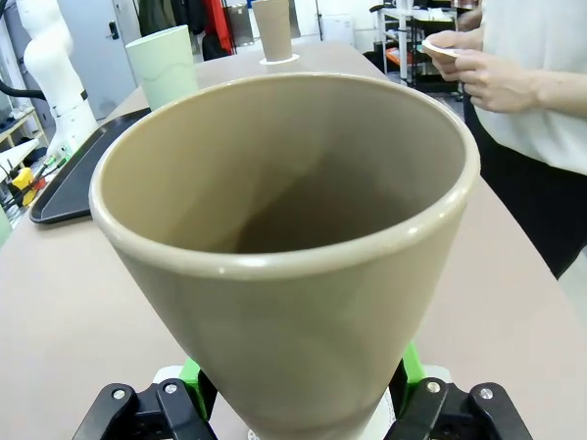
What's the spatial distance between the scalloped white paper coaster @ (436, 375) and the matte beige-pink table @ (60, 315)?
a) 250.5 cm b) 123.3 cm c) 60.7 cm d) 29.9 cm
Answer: d
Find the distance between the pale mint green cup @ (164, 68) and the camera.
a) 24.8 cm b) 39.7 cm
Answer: b
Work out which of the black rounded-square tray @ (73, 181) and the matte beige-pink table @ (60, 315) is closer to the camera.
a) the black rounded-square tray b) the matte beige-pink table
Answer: b
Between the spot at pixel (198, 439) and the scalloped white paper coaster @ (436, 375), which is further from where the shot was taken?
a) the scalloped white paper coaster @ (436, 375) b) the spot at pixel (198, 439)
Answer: a
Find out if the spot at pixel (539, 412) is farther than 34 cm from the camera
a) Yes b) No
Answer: b
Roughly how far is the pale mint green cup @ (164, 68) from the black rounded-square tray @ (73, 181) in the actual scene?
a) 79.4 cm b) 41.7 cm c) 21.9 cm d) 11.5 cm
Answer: c
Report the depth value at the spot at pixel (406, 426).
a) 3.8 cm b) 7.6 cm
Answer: b
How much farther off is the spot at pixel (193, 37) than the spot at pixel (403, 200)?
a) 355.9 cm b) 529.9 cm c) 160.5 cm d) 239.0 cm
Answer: a
